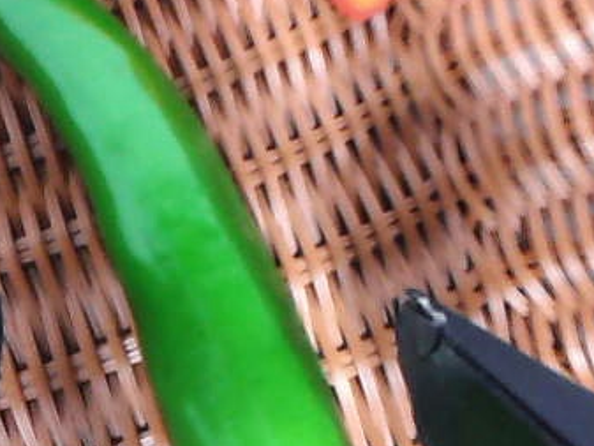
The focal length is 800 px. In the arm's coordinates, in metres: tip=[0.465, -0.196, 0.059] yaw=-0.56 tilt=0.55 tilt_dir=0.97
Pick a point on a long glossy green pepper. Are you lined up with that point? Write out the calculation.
Long glossy green pepper: pixel (175, 245)
Where the gripper would land: (203, 319)
Error right in the picture ≈ -0.004 m
Error up in the picture ≈ 0.013 m
Picture right, in the arm's axes = (cos(yaw), sin(yaw)) = (cos(-0.56), sin(-0.56)) = (0.847, -0.531)
Picture up, in the arm's axes = (-sin(yaw), cos(yaw)) = (0.531, 0.847)
Move = error right * picture right + error up * picture up = -0.004 * (0.847, -0.531) + 0.013 * (0.531, 0.847) = (0.004, 0.013) m
New position = tip + move = (0.465, -0.196) + (0.004, 0.013) = (0.469, -0.183) m
Length of the move = sqrt(0.004^2 + 0.013^2) = 0.014 m
Lined up (within 0.02 m)? 0.014 < 0.02, so yes
